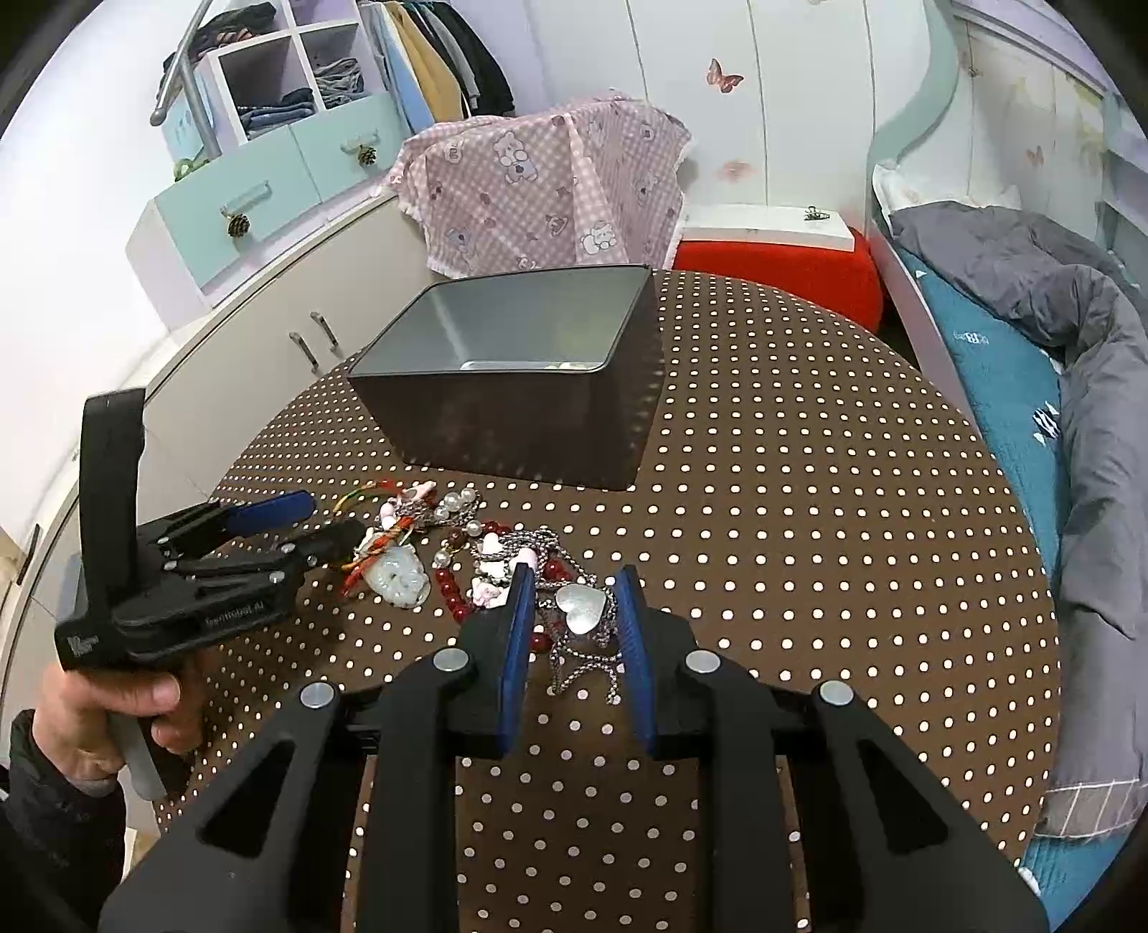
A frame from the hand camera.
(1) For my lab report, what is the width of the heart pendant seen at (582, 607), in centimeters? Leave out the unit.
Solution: 1.4
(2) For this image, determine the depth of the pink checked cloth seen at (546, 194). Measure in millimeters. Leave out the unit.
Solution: 845
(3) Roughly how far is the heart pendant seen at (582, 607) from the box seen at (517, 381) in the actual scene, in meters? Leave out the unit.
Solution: 0.089
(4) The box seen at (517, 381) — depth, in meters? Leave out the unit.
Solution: 0.169
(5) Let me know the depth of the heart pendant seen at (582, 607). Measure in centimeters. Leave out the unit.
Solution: 12.7
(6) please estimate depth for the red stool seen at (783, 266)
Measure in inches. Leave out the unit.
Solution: 44.3
